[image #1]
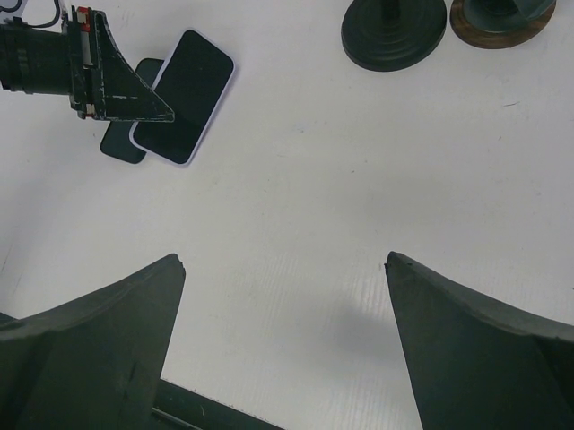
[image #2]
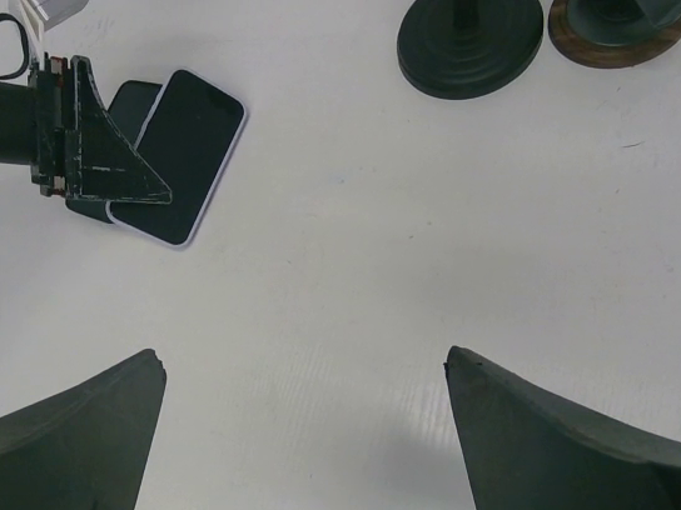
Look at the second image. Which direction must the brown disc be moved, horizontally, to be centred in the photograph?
left
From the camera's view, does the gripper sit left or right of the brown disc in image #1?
left
